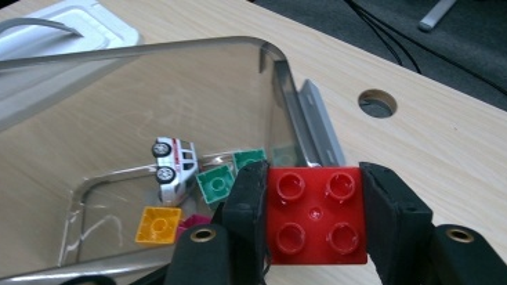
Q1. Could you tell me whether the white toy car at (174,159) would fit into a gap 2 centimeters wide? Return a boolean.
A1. false

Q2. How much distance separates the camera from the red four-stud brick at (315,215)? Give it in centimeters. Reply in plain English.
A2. The depth of the red four-stud brick at (315,215) is 9.6 centimeters.

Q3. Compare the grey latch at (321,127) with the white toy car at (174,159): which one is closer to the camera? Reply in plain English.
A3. Checking the grey latch at (321,127) against the white toy car at (174,159), the one with less depth is the grey latch.

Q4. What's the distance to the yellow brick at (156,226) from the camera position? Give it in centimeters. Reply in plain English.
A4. The camera sees the yellow brick at (156,226) at a depth of 26.2 centimeters.

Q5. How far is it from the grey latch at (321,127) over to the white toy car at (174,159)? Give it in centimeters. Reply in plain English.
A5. The actual distance between the grey latch at (321,127) and the white toy car at (174,159) is close to 14.1 centimeters.

